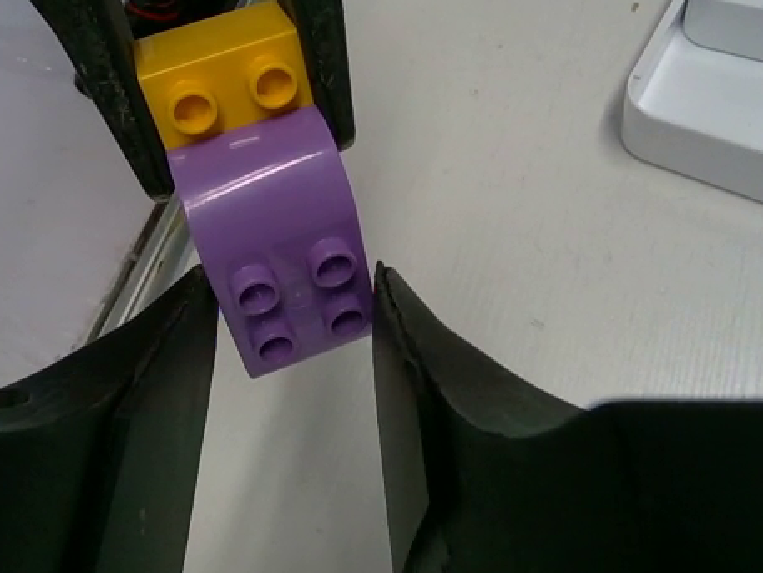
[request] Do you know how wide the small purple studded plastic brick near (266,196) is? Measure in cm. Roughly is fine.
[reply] roughly 3 cm
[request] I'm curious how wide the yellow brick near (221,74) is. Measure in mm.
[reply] Around 31 mm, I'd say.
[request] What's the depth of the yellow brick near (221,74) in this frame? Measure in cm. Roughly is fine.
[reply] The yellow brick near (221,74) sits about 12 cm away.
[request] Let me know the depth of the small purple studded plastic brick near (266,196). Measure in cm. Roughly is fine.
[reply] Depth: 12 cm.
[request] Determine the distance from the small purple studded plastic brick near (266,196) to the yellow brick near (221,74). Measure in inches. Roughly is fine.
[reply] That's roughly 1 in.
